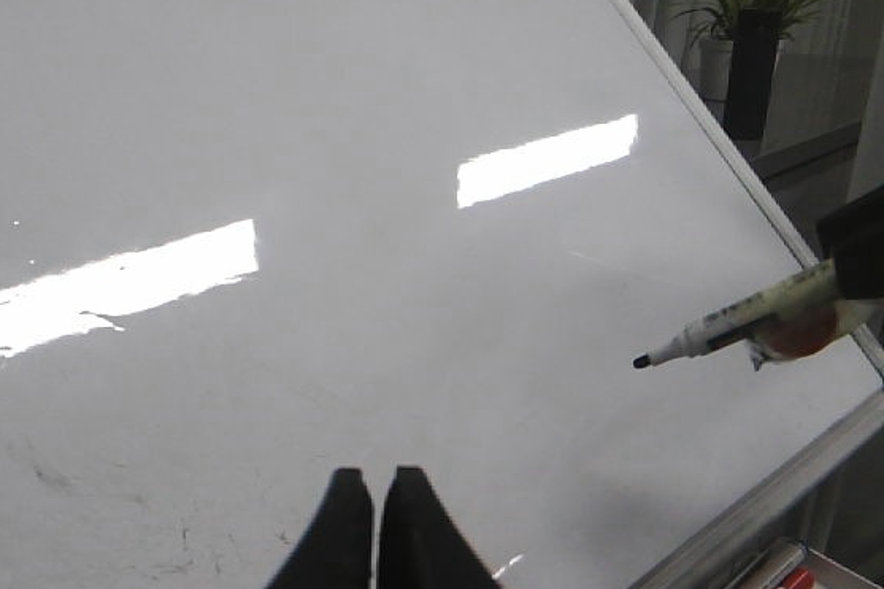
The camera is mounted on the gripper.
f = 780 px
**Given the gripper's current pointing direction, how far ahead of the fingertips is the whiteboard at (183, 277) (centimeters)? Leave out the unit.**
21.8

**Measure the sideways offset of the whiteboard from the jaws. (Unit: centimeters) Leave out the unit. Positive means right.**
-7.9

